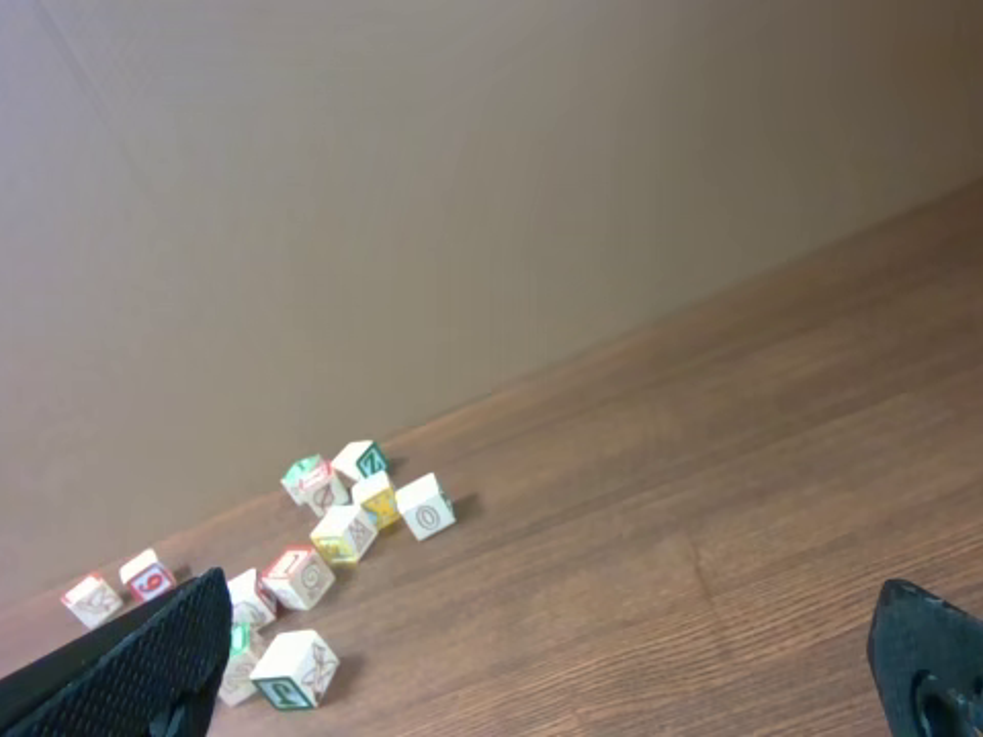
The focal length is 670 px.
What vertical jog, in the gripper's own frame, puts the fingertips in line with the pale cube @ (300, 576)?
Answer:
Move the gripper 244 mm down.
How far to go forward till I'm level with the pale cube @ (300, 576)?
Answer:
About 276 mm along the axis.
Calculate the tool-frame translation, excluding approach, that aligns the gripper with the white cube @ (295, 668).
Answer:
Go 139 mm left and 226 mm down.
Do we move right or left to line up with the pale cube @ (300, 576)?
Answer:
I'm going with left.
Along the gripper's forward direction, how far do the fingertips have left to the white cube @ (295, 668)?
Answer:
The white cube @ (295, 668) is 184 mm ahead.
